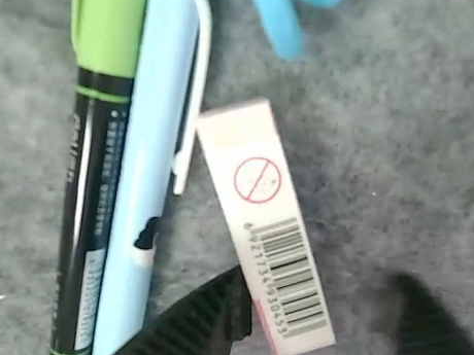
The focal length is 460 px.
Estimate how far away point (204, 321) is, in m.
0.104
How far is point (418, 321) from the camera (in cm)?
10.6
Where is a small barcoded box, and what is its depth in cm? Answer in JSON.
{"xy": [265, 223], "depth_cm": 10.8}
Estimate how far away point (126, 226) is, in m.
0.106
